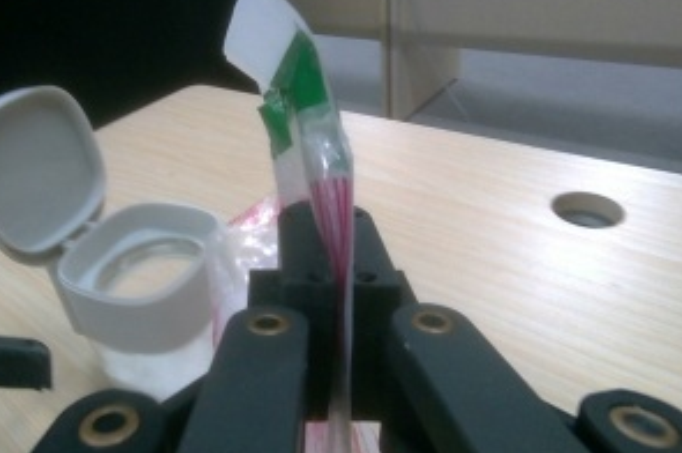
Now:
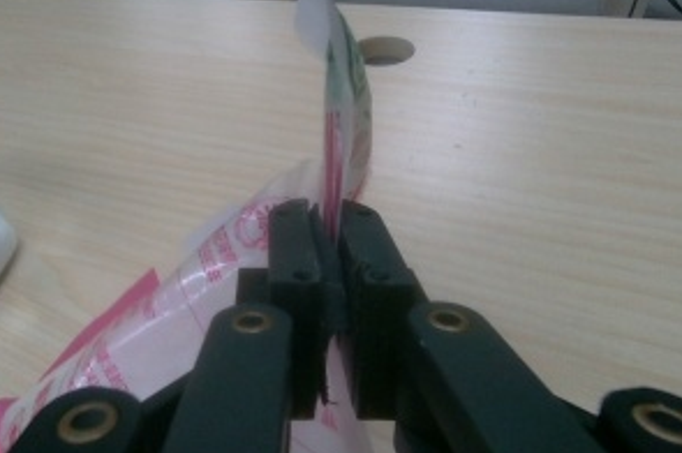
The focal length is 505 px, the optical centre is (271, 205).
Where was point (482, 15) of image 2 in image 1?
out of view
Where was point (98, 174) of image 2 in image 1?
hidden
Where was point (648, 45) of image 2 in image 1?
out of view
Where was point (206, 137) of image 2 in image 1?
[414, 277]
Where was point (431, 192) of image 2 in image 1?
[660, 389]
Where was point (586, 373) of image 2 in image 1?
out of view
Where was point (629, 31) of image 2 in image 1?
out of view
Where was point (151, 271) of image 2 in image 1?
hidden
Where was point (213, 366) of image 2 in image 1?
on the gripper
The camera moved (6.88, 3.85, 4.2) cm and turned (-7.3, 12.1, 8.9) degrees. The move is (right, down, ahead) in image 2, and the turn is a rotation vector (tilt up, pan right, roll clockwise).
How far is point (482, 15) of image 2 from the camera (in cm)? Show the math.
Match in image 1: out of view, so can't triangulate
Depth by eye ≈ 40.7 cm
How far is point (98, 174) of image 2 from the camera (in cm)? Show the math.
Match in image 1: hidden, so can't triangulate
Depth by eye ≈ 31.3 cm
